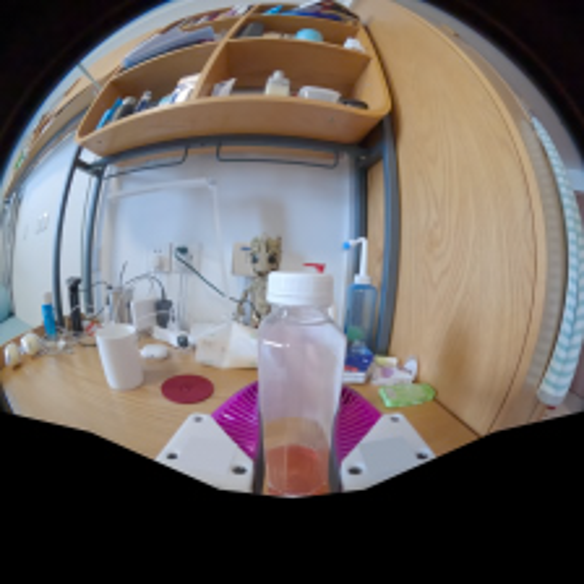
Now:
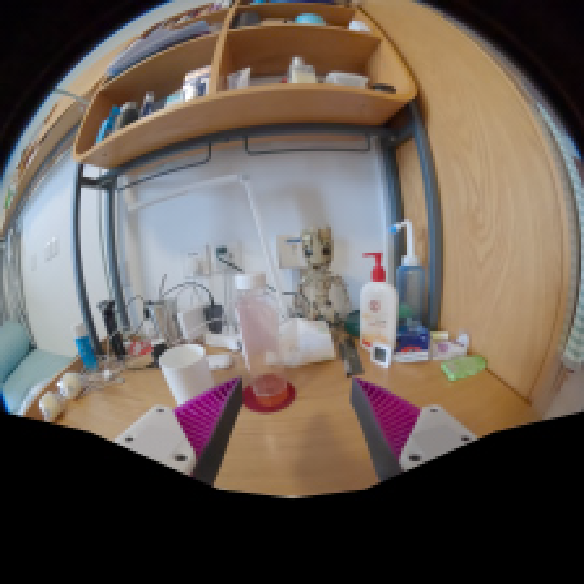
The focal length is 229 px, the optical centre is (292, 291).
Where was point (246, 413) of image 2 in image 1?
[162, 400]
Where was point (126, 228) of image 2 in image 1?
[105, 215]
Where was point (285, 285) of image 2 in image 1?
[234, 291]
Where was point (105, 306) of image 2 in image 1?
[72, 282]
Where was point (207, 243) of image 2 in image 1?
[171, 242]
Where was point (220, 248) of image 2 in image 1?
[180, 248]
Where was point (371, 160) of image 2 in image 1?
[342, 179]
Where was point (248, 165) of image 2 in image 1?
[222, 172]
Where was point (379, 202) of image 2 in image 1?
[344, 221]
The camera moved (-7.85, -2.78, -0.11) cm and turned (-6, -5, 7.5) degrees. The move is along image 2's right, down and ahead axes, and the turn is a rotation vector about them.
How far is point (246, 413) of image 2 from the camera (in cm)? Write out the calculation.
Same point in image 1: (162, 400)
Lens distortion: too large to triangulate
Depth by eye: about 29.6 cm
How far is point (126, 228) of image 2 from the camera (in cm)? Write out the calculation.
Same point in image 1: (105, 215)
Lens distortion: too large to triangulate
Depth by eye: about 54.3 cm
